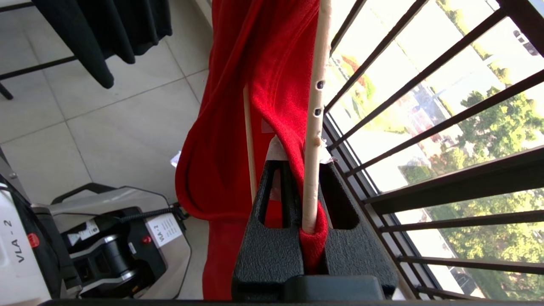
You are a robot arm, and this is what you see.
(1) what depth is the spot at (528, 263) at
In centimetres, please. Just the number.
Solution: 63
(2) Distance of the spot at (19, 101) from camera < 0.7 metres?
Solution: No.
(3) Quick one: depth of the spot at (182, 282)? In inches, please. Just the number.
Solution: 40
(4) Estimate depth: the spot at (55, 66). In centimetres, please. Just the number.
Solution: 138
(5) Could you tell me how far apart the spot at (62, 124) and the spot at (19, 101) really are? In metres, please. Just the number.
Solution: 0.22
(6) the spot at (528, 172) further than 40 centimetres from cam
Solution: Yes.
